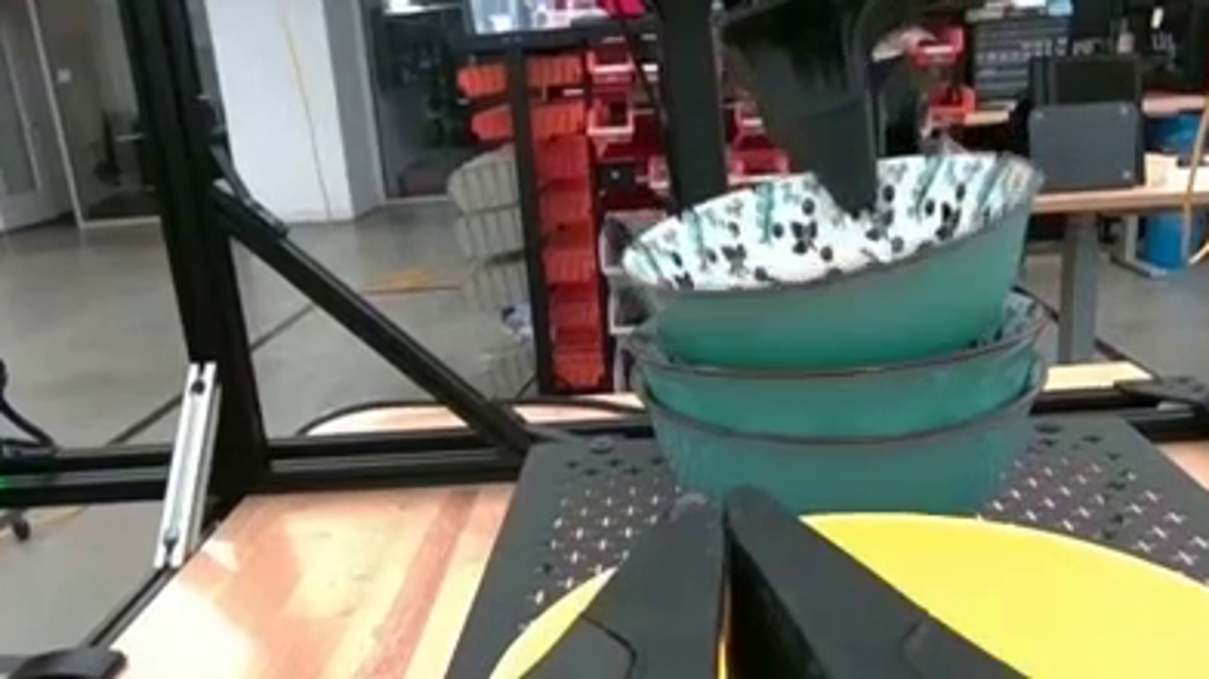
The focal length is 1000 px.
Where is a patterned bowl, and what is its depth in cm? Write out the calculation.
Location: (920, 396)
Endpoints: (657, 396), (1034, 356)
Apparent size = √((1034 − 657)² + (396 − 356)²) = 379 px
Real size ≈ 11.7 cm
Depth = focal length × real size / apparent size = 1000 × 11.7 / 379 = 30.9 cm
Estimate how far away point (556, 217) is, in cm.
261.4
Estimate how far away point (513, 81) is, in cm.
256.2
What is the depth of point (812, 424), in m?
0.298
